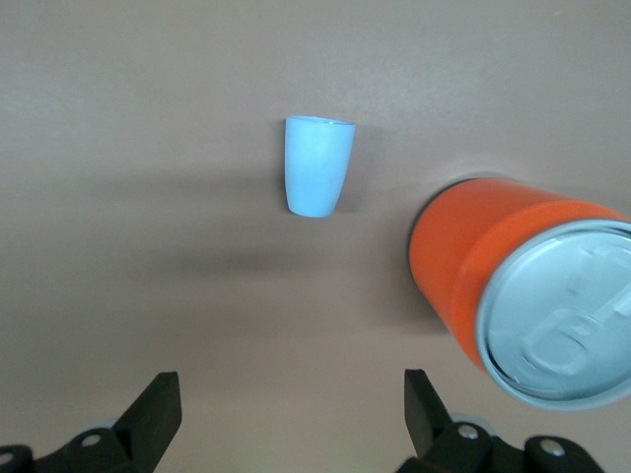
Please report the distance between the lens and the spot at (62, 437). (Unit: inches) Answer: About 22.5 in.
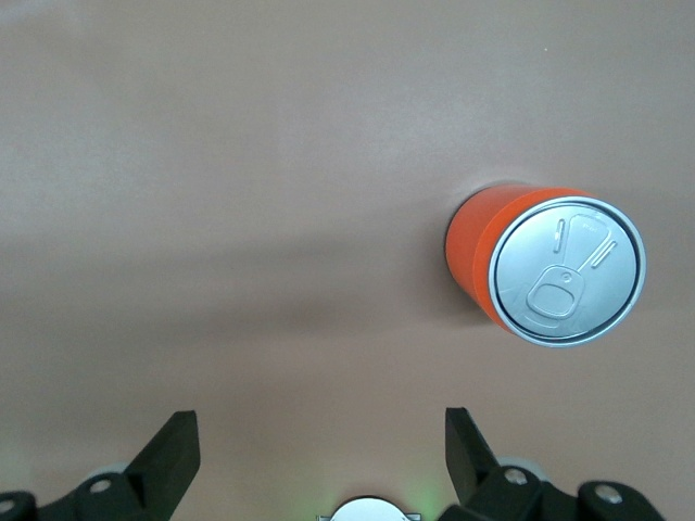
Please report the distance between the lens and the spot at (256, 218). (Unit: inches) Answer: About 25.6 in.
